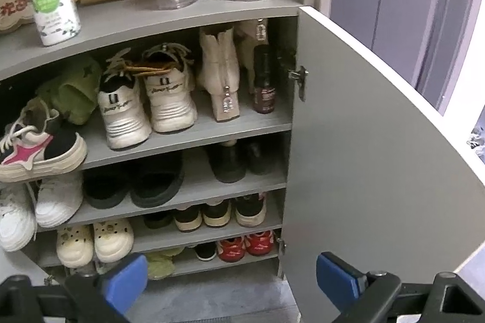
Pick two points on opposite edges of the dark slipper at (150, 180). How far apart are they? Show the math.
True span ~ 11.6 cm
Opposite edges: (131, 183), (183, 177)
Apparent span = sqrt((183 - 131)**2 + (183 - 177)**2) = 52 px
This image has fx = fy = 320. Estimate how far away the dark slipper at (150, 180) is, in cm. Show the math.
Depth = focal length * true span / apparent span = 320 * 11.6 / 52 = 71.4 cm
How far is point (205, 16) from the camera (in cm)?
38.8
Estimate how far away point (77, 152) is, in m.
0.522
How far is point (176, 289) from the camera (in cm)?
113.1
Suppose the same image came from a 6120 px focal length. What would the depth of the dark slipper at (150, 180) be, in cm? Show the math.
Depth = focal length * true span / apparent span = 6120 * 11.6 / 52 = 1365.2 cm
